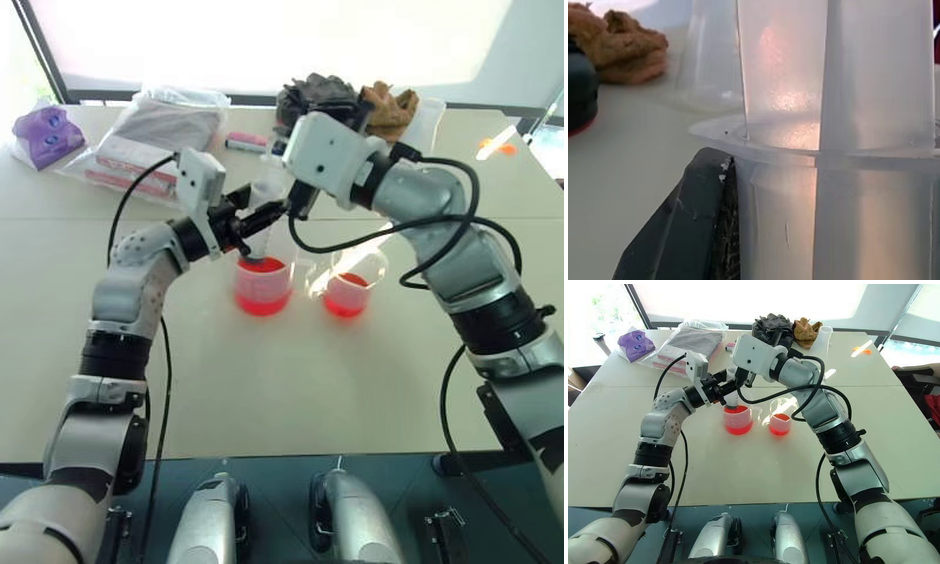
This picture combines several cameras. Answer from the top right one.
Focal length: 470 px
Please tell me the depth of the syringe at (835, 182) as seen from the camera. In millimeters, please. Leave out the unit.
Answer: 74
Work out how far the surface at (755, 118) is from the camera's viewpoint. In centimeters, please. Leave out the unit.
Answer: 8.6
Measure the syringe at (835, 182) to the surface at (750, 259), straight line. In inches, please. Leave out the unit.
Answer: 0.9
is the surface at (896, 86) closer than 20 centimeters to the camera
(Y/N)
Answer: Y
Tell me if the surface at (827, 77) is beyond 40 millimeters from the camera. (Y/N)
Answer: Y
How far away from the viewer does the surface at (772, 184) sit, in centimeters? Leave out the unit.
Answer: 8.0
